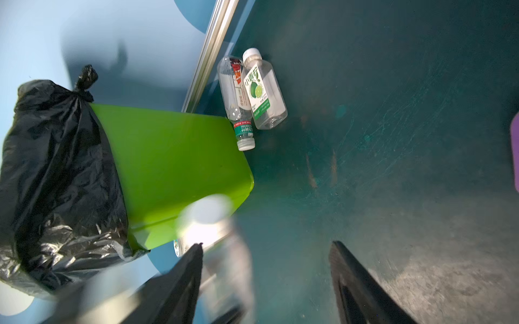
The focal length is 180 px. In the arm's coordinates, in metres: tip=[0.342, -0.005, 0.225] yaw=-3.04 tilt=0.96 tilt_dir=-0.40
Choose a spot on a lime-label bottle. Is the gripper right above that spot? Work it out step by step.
Lime-label bottle: at (264, 89)
Spot straight below the gripper: (392, 184)
Gap right in the image ≈ -0.200 m
Gap up in the image ≈ 0.141 m
Image right, in the arm's axes = (cos(yaw), sin(yaw)) = (cos(-3.04), sin(-3.04)) = (-0.995, -0.101)
Image up, in the arm's axes = (-sin(yaw), cos(yaw)) = (0.101, -0.995)
Move = gap right × image right + gap up × image up = -0.200 × (-0.995, -0.101) + 0.141 × (0.101, -0.995) = (0.213, -0.120) m
Goal = tip + move = (0.342, -0.005) + (0.213, -0.120) = (0.555, -0.125) m
Length of the move = √(0.213² + (-0.120)²) = 0.244 m
Lined up (within 0.02 m)? 0.244 ≥ 0.02, so no
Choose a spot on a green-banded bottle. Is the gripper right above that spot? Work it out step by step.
Green-banded bottle: at (234, 95)
Spot straight below the gripper: (392, 184)
Gap right in the image ≈ -0.292 m
Gap up in the image ≈ 0.146 m
Image right, in the arm's axes = (cos(yaw), sin(yaw)) = (cos(-3.04), sin(-3.04)) = (-0.995, -0.101)
Image up, in the arm's axes = (-sin(yaw), cos(yaw)) = (0.101, -0.995)
Move = gap right × image right + gap up × image up = -0.292 × (-0.995, -0.101) + 0.146 × (0.101, -0.995) = (0.305, -0.116) m
Goal = tip + move = (0.342, -0.005) + (0.305, -0.116) = (0.647, -0.121) m
Length of the move = √(0.305² + (-0.116)²) = 0.326 m
Lined up (within 0.02 m)? 0.326 ≥ 0.02, so no
